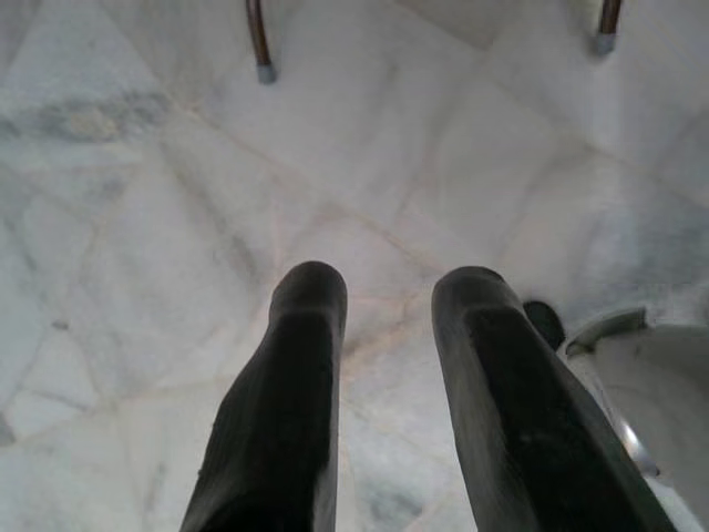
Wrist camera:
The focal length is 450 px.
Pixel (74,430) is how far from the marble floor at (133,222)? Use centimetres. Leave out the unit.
35.0
